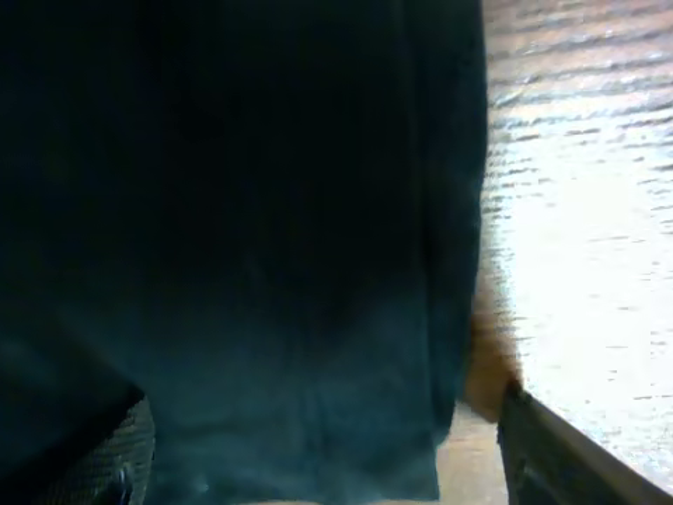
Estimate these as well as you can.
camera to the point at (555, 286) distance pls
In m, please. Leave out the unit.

0.081

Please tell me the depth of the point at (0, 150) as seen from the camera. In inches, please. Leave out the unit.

2.3

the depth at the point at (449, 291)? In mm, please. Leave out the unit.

75

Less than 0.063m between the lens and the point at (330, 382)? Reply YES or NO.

NO

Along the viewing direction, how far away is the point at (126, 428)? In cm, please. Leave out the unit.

8.1

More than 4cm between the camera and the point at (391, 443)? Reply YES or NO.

YES

